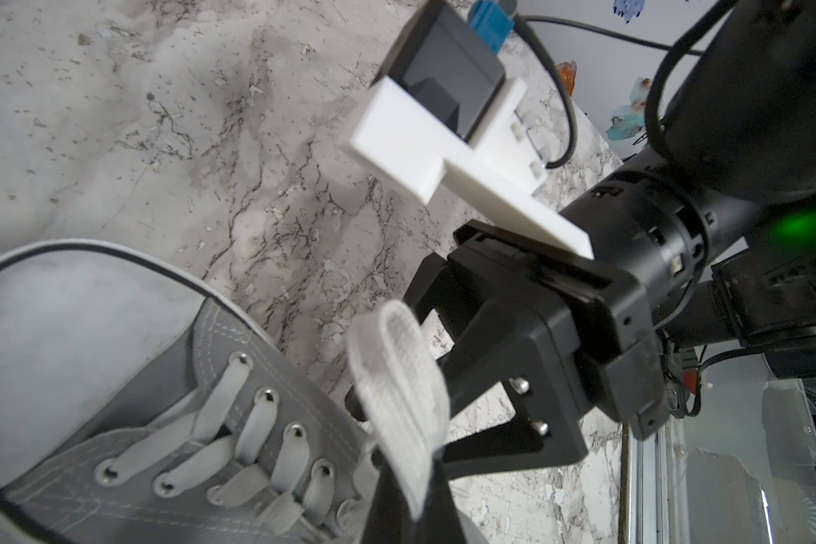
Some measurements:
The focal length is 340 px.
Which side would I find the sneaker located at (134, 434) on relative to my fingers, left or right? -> left
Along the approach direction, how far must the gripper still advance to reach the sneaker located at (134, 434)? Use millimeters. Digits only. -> 11
